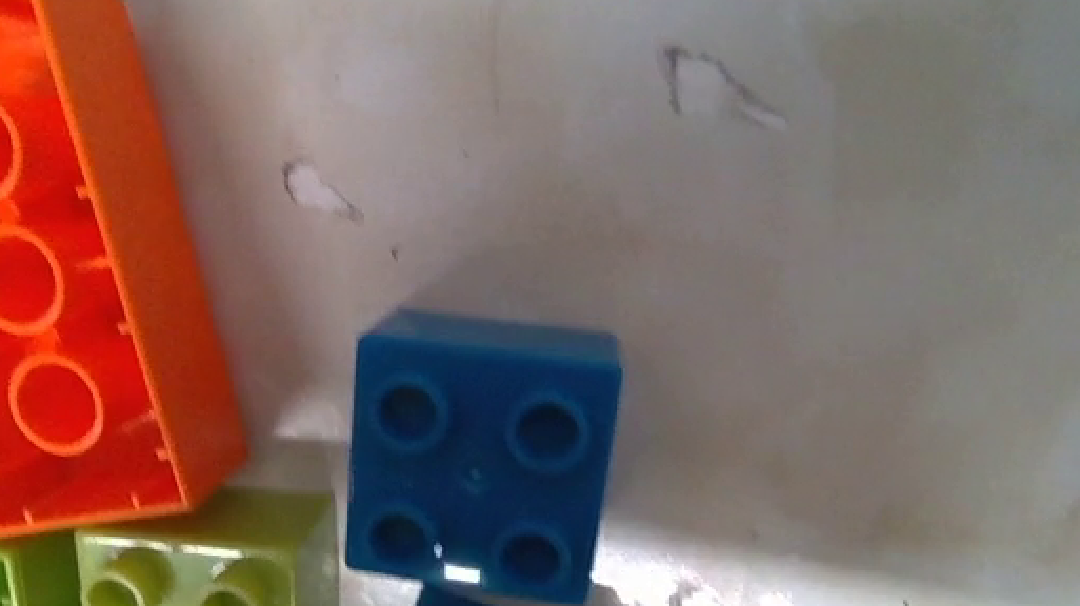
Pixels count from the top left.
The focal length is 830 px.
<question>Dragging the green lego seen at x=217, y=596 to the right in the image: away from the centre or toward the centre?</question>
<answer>toward the centre</answer>
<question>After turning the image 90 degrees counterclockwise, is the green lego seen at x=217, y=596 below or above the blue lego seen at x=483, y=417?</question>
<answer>below</answer>
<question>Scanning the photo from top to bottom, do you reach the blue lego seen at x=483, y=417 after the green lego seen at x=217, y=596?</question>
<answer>no</answer>
